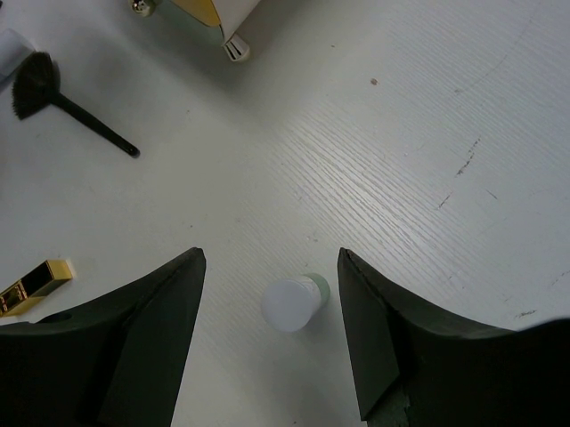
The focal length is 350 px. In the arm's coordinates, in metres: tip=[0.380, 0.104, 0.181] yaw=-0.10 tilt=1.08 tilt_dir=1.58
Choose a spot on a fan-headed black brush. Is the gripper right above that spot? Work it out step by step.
Fan-headed black brush: at (36, 84)
Going straight down, the gripper lands at: (315, 271)
Gap right in the image: about -0.314 m
Gap up in the image: about 0.208 m
Image right, in the arm's axes = (cos(yaw), sin(yaw)) = (cos(-0.10), sin(-0.10)) = (0.995, -0.100)
Image up, in the arm's axes = (-sin(yaw), cos(yaw)) = (0.100, 0.995)
Move = gap right * image right + gap up * image up = -0.314 * (0.995, -0.100) + 0.208 * (0.100, 0.995) = (-0.292, 0.238) m
Goal = tip + move = (0.380, 0.104) + (-0.292, 0.238) = (0.088, 0.342) m
Distance to move = sqrt((-0.292)^2 + 0.238^2) = 0.377 m
Lined up (within 0.02 m)? 0.377 >= 0.02, so no
